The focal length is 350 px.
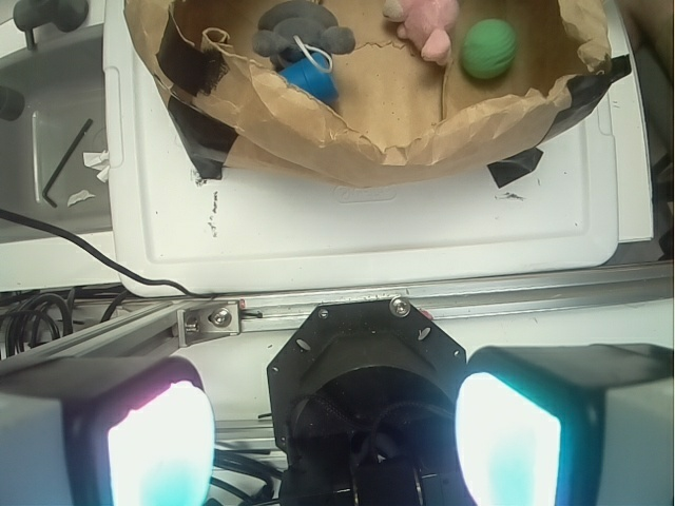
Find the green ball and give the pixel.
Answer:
[487,50]

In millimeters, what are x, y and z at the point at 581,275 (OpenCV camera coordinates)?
(267, 18, 341)

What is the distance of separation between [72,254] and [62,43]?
254 mm

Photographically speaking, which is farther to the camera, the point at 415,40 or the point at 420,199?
the point at 420,199

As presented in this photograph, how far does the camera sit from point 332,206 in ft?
1.154

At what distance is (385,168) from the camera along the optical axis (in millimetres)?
169

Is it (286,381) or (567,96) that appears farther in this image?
(286,381)

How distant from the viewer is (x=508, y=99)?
0.171 meters

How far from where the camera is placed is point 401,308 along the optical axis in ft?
1.082

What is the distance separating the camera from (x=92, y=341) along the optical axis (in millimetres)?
194

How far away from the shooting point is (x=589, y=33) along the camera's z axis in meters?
0.177

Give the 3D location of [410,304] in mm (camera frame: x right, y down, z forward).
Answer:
(86, 44, 332)

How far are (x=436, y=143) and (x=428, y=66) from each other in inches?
5.95

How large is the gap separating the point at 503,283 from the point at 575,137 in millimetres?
174

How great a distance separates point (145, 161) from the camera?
35.8cm

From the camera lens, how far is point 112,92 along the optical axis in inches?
14.26

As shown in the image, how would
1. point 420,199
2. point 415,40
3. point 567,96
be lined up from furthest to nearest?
point 420,199 → point 415,40 → point 567,96

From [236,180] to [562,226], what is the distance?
0.338m
